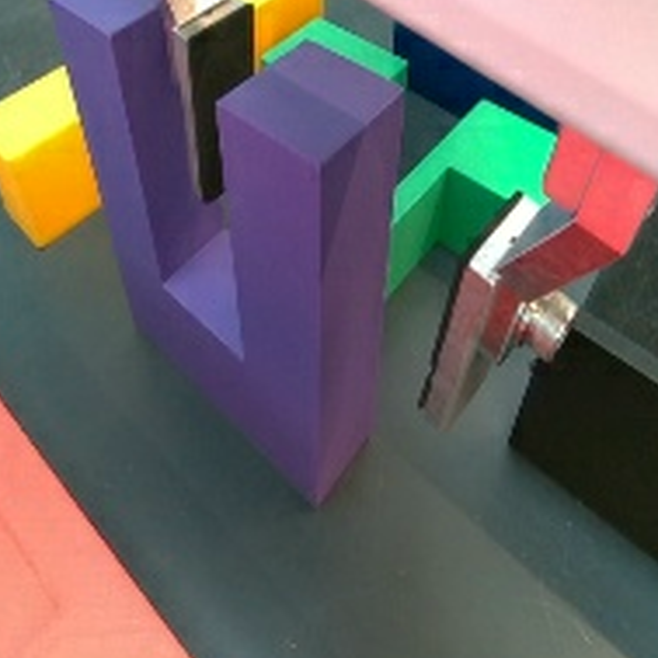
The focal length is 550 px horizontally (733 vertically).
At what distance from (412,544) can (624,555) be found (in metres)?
0.07

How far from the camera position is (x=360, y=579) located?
0.17 m

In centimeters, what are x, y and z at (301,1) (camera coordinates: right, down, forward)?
(-1.6, -14.1, 32.2)

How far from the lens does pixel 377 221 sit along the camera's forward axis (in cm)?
13.7

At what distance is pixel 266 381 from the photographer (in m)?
0.16

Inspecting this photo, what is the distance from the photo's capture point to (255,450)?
0.19 metres

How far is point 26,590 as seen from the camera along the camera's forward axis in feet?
0.39

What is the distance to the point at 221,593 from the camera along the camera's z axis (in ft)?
0.54

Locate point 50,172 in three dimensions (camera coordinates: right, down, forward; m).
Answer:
(-0.123, -0.052, 0.235)

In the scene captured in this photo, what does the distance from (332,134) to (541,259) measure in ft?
0.15

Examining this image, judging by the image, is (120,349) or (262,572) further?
(120,349)

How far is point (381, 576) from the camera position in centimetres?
16.8

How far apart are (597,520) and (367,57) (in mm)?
191

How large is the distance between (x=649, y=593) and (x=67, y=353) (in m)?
0.21

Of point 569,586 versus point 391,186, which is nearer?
point 391,186

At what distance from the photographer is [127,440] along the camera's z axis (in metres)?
0.19

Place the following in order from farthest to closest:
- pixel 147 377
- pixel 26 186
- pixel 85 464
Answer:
pixel 26 186 > pixel 147 377 > pixel 85 464

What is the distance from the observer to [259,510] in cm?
17.9

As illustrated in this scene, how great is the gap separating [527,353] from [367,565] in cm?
9.5

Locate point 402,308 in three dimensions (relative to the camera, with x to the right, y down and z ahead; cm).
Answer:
(3.0, -0.6, 23.0)

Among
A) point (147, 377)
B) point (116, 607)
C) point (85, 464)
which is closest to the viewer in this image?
point (116, 607)

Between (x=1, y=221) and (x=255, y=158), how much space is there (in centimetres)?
19.9

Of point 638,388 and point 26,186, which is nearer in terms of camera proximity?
point 638,388
